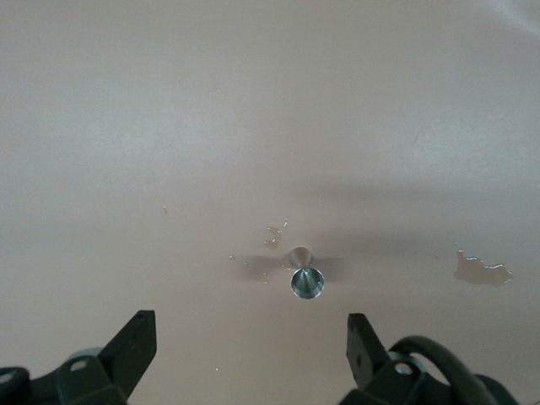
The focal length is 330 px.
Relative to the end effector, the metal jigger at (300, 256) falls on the right.
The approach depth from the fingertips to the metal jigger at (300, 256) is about 413 mm.
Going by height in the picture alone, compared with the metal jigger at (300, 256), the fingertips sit lower.
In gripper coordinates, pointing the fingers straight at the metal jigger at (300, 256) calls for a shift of 60 mm to the right and 64 mm down.
